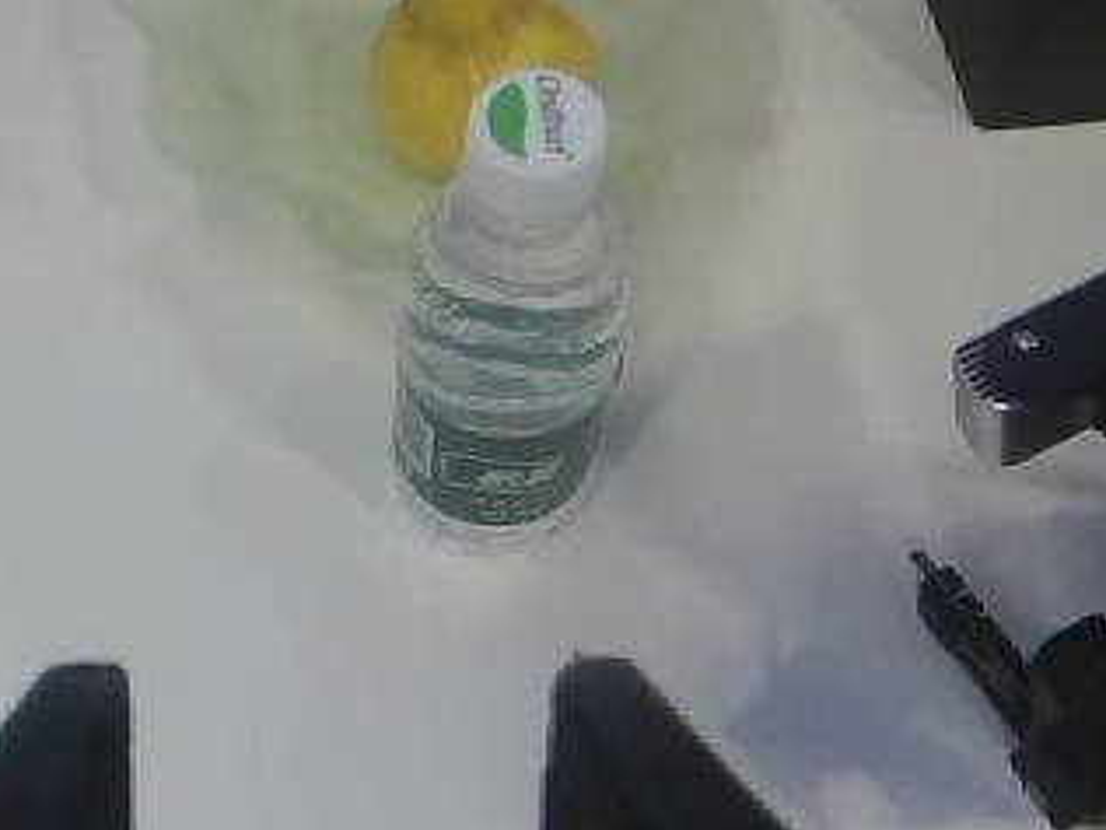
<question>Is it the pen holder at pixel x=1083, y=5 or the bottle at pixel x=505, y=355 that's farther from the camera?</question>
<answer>The farther one is the pen holder.</answer>
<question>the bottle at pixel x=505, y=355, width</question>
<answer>It's about 5.2 cm across.</answer>
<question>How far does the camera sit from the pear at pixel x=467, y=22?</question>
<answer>About 53.2 cm from the camera.</answer>
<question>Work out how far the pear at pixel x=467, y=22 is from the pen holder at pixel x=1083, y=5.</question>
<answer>Best guess: 19.4 cm.</answer>
